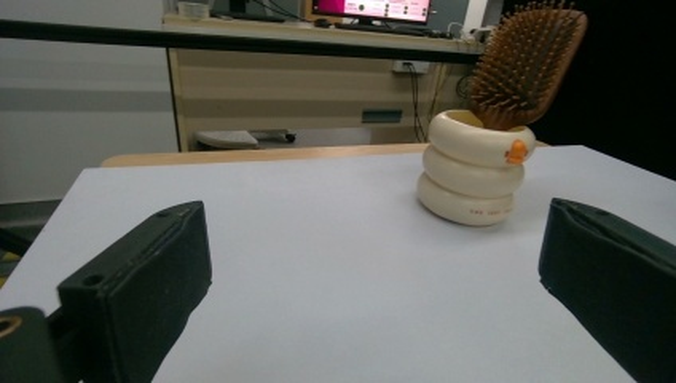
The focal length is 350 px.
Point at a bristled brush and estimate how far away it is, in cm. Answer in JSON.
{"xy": [536, 35], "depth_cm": 33.3}
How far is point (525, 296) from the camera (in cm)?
26.4
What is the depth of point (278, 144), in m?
2.110
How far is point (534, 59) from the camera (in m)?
0.328
